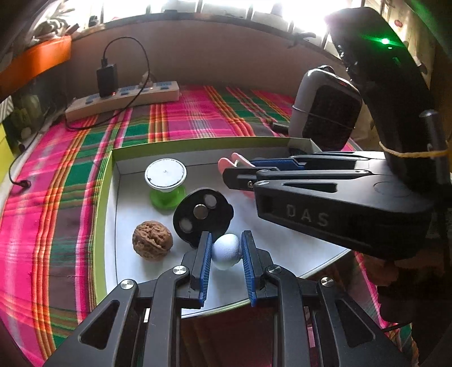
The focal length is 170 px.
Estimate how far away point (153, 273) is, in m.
0.11
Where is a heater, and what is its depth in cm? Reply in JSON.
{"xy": [327, 112], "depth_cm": 20.6}
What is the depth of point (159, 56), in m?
0.33
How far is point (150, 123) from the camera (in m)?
0.24
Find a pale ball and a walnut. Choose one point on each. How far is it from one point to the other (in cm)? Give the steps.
Pale ball: at (226, 251), depth ~ 10.5 cm
Walnut: at (152, 240), depth ~ 10.4 cm
Offset across the image ~ 4.8 cm
Depth offset = 10.5 - 10.4 = 0.1 cm
Straight-line distance = sqrt(offset across the image**2 + depth offset**2) = sqrt(4.8**2 + 0.1**2) = 4.8 cm
